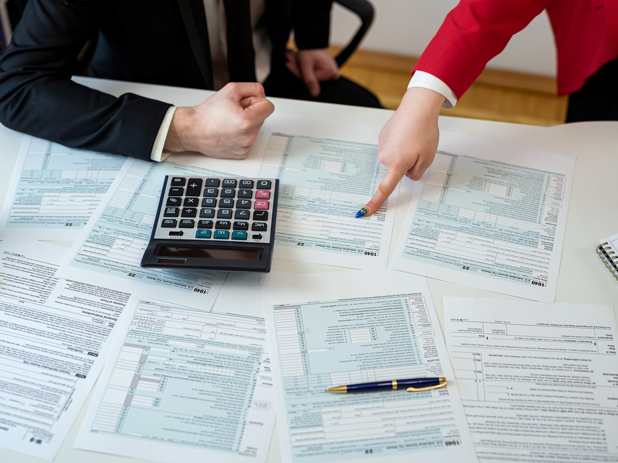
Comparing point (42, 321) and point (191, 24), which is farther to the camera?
point (191, 24)

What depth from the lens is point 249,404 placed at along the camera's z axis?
61 cm

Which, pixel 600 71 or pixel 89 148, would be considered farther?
pixel 600 71

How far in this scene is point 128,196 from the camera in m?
0.82

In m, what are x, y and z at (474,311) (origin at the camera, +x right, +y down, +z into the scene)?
(0.24, 0.12, 0.71)

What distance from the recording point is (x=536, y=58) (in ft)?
7.32

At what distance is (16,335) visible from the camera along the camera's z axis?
0.66 meters

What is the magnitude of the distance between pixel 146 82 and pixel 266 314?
71 cm

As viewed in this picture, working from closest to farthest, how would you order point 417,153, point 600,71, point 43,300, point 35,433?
point 35,433 → point 43,300 → point 417,153 → point 600,71

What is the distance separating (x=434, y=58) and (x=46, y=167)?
72 centimetres

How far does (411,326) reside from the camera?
0.69m

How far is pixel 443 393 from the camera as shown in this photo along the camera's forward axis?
2.06 ft

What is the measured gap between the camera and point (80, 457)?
1.84 ft

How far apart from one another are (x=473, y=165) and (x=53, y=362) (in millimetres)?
749

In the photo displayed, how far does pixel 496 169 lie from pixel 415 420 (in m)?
0.50

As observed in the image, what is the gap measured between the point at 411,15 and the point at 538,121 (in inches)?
30.0

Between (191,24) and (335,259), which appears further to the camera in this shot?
(191,24)

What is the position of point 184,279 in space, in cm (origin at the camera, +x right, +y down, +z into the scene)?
(-19, 7, 72)

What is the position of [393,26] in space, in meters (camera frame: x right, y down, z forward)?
(0.40, -0.96, 2.29)

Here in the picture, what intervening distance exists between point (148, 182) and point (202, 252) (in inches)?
8.4

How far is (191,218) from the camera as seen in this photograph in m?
0.76

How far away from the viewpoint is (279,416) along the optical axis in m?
0.60

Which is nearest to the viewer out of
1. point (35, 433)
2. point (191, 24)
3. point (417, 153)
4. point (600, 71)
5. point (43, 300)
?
point (35, 433)
